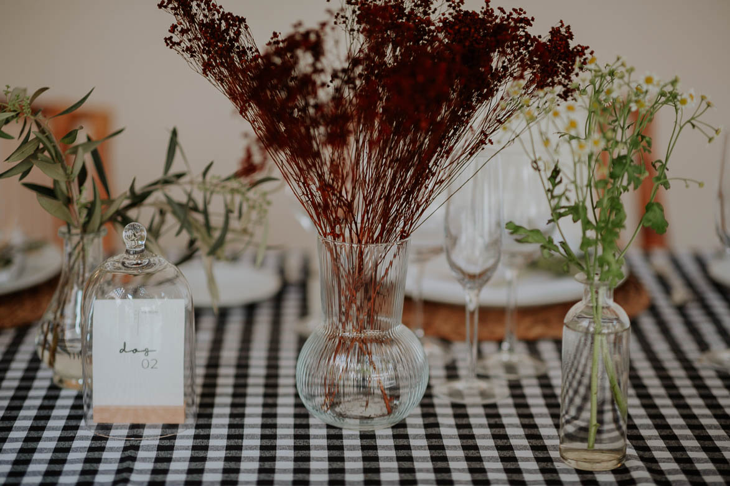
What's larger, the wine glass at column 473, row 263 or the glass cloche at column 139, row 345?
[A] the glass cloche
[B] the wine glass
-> [B]
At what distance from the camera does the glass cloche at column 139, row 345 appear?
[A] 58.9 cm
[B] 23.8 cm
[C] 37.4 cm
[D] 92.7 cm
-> [D]
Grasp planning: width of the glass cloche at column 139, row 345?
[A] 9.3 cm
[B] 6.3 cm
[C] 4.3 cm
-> [A]
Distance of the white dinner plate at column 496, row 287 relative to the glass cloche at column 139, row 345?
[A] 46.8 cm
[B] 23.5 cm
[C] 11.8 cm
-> [A]
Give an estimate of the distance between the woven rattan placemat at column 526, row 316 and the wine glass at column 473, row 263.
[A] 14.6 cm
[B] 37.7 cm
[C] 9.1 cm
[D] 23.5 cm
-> [D]
